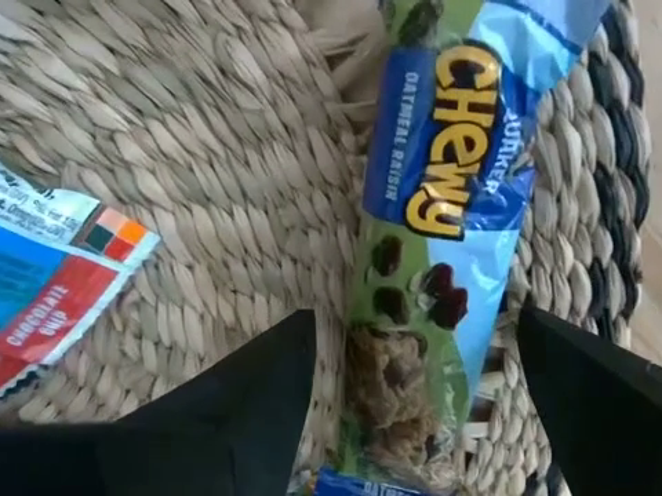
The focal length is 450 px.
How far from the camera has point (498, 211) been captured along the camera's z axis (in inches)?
3.34

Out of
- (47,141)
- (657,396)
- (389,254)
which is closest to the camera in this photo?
(657,396)

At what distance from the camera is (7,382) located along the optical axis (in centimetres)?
11.4

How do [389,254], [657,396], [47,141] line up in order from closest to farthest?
1. [657,396]
2. [389,254]
3. [47,141]

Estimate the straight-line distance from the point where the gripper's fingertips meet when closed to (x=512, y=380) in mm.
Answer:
33

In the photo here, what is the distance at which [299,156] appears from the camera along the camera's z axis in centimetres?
10.6

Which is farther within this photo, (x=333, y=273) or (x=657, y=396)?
(x=333, y=273)

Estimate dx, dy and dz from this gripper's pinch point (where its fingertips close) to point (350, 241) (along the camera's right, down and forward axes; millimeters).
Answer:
(-16, -20, 2)

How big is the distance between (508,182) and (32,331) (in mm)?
112

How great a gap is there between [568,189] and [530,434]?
0.071 meters

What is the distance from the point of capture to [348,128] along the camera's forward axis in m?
0.101

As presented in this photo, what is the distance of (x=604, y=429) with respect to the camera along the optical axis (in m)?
0.068

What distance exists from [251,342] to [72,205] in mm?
55

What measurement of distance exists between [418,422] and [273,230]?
5.7 cm

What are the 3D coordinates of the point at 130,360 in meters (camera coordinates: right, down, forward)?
(-0.055, 0.031, 0.129)

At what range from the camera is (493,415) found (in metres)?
0.120

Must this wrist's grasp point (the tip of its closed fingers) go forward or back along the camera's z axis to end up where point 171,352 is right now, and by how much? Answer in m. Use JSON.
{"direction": "forward", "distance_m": 0.020}

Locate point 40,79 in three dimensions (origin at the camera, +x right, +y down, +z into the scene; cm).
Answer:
(-6.4, -3.8, 10.6)

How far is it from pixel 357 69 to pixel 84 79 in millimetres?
61

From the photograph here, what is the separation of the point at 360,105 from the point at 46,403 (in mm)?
123

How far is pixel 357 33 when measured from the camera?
9.4 centimetres

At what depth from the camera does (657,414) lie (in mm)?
56

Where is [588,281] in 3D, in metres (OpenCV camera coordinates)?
(0.063, 0.008, 0.104)

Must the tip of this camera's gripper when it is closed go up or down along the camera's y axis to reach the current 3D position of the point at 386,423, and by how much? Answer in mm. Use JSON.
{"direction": "down", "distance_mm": 23}

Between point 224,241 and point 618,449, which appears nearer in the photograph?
point 618,449

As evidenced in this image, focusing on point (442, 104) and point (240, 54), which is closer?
point (442, 104)

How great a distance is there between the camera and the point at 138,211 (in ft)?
0.375
